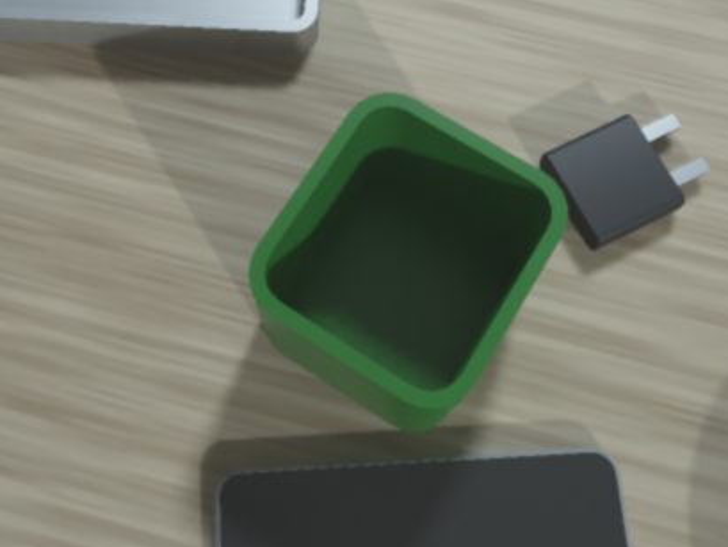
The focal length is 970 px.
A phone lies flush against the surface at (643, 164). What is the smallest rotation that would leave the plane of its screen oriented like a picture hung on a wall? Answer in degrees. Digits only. 90
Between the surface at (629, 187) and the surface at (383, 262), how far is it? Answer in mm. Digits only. 104
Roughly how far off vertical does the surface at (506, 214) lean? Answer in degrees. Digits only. 0
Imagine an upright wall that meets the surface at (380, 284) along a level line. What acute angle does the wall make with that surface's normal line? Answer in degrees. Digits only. 0
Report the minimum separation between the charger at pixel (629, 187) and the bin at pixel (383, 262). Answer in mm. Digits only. 25
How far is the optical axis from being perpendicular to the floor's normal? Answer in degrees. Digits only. 75
